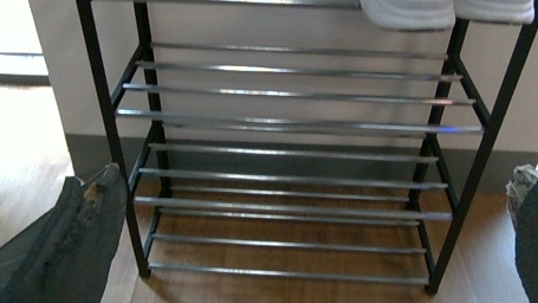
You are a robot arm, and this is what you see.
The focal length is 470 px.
Q: How far apart are the fingertips and the shoe rack at x=103, y=70?
A: 118.3 cm
B: 39.0 cm
C: 67.9 cm
A: B
